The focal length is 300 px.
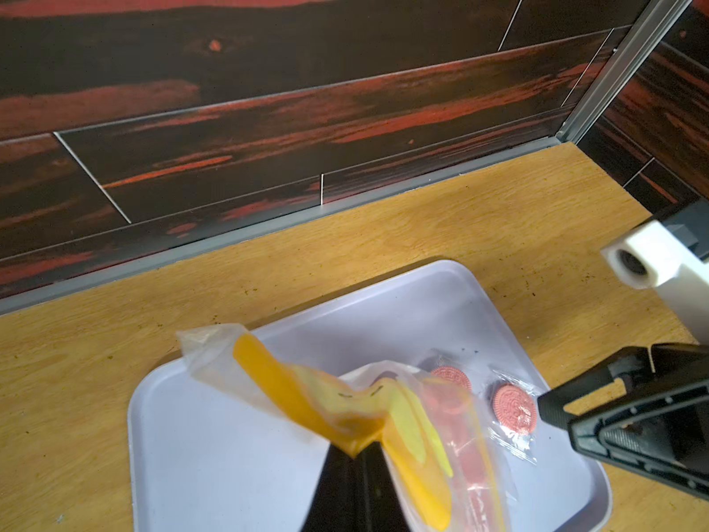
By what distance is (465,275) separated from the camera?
373 mm

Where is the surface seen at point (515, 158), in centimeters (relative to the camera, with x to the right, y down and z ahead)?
(27.1, -16.9, 51.1)

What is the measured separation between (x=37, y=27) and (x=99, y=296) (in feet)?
0.766

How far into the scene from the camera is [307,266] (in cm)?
36.7

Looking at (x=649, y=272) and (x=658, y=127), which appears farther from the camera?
(x=658, y=127)

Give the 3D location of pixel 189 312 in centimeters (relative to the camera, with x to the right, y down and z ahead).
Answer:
(-18.0, 4.8, 32.2)

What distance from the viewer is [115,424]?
0.862ft

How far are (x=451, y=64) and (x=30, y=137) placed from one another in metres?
0.406

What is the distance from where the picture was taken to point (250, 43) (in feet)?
0.801

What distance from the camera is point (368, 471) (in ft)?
0.234

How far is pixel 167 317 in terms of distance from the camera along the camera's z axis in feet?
1.038

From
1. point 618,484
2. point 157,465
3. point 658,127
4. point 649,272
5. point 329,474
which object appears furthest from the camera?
point 658,127

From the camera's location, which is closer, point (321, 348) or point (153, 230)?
point (321, 348)

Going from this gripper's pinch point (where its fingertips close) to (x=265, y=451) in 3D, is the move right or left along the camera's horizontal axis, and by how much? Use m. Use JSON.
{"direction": "left", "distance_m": 0.078}

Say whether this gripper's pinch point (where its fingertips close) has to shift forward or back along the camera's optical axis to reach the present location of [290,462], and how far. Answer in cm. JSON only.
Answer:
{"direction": "forward", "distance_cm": 16.6}

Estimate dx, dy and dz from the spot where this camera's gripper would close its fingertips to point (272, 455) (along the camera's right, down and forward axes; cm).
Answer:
(-7.1, 10.7, 16.7)

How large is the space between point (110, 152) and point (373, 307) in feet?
0.942

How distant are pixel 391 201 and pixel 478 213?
12.7 cm

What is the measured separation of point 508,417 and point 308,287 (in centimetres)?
24.3

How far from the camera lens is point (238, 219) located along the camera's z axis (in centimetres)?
39.4

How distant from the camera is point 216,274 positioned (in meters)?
0.347

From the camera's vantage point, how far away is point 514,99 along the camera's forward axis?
457 millimetres

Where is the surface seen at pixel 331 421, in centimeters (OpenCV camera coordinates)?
(-0.7, 4.6, 9.3)

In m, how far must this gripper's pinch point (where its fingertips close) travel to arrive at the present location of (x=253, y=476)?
0.215

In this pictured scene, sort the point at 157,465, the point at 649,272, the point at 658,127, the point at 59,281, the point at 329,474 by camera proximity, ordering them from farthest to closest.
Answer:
the point at 658,127, the point at 59,281, the point at 157,465, the point at 649,272, the point at 329,474

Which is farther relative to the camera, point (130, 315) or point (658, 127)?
point (658, 127)

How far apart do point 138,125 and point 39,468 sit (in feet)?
0.927
